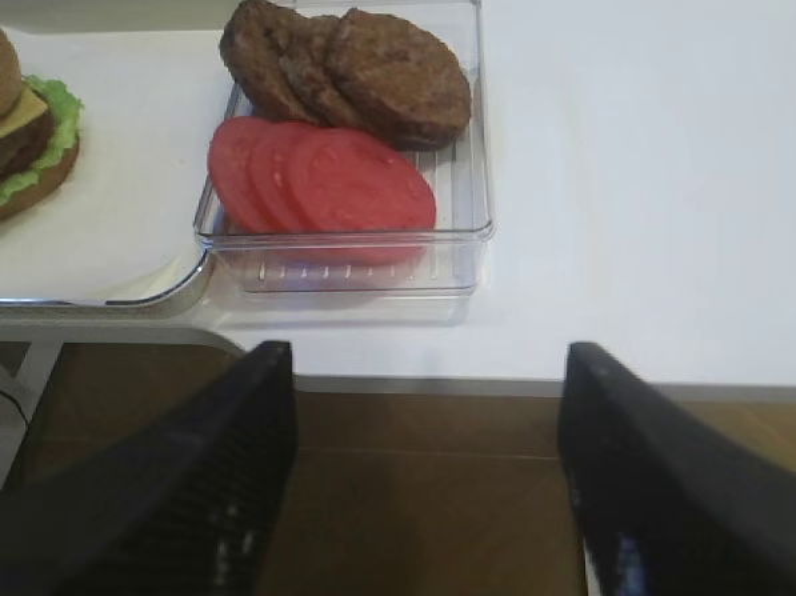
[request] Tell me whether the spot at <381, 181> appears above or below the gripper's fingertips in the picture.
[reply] above
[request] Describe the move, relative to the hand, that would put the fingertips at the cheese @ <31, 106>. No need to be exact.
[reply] left: 210 mm, up: 14 mm, forward: 250 mm
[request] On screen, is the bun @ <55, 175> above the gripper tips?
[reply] yes
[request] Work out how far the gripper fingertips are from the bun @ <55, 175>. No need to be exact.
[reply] 320 mm
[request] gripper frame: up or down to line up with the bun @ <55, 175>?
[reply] down
